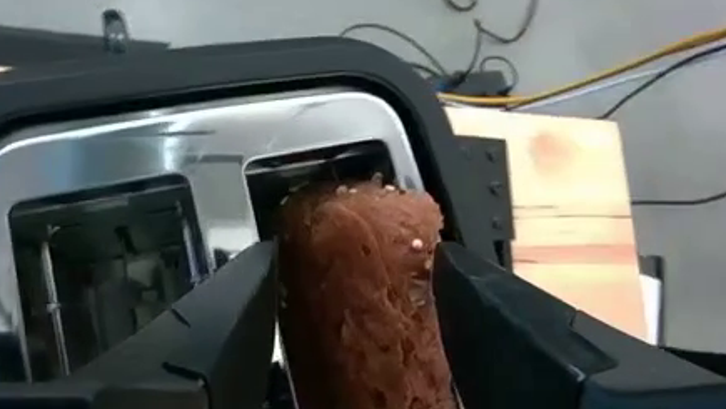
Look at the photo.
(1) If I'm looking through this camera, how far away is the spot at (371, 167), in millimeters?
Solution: 123 mm.
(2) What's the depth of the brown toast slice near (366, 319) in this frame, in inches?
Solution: 4.4 in.
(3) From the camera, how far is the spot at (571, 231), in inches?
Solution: 14.4 in.
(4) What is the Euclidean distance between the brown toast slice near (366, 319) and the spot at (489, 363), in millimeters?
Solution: 34 mm.
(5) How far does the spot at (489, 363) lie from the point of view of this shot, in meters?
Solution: 0.084 m.
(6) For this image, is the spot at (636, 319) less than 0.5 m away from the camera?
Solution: Yep.
